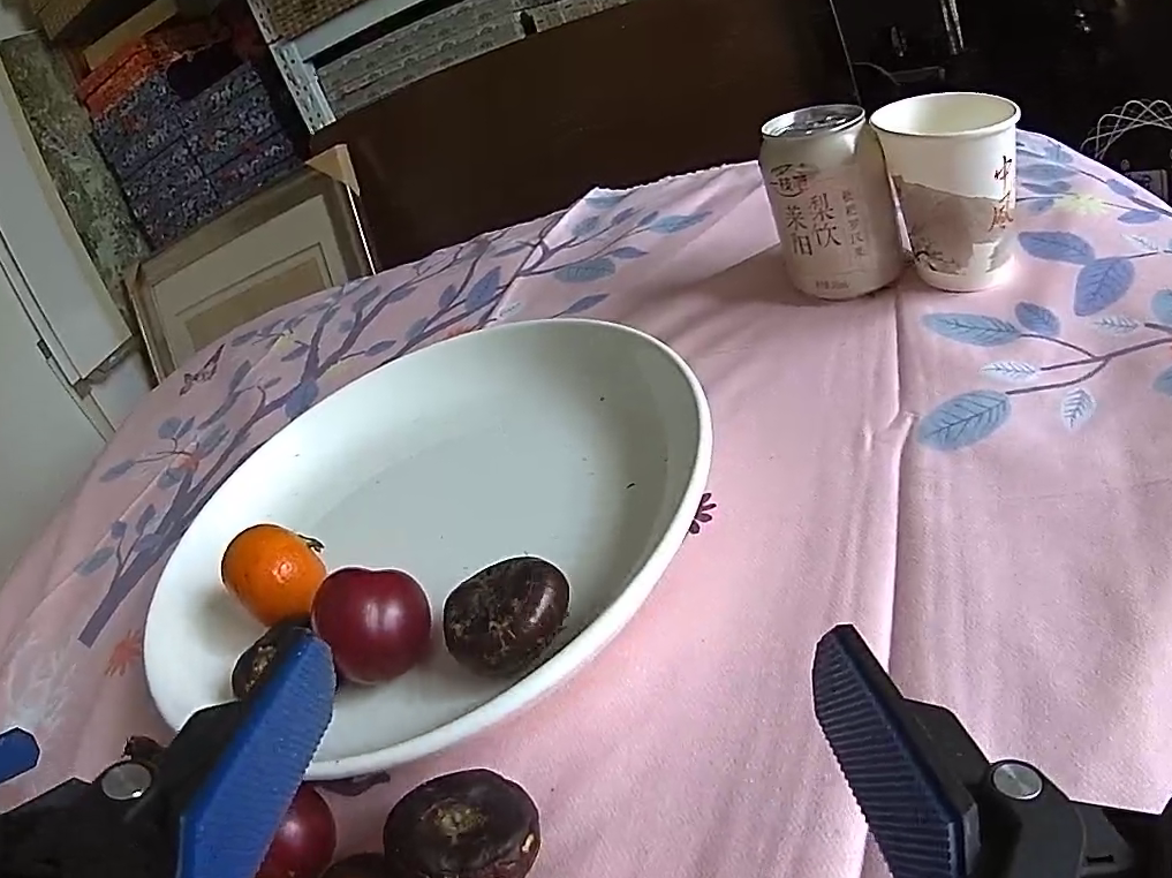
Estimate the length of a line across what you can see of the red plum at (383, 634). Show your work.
Physical size ≈ 4.0 cm
Endpoints: (344, 568), (406, 673)
Size in the image = √((406 - 344)² + (673 - 568)²) = 122 px
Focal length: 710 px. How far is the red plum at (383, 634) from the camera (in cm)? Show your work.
Depth = focal length × physical size / size in the image = 710 × 4.0 / 122 = 23.3 cm
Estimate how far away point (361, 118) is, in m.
1.124
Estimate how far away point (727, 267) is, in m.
0.404
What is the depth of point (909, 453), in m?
0.236
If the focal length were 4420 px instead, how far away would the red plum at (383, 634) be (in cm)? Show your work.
Depth = focal length × physical size / size in the image = 4420 × 4.0 / 122 = 144.9 cm
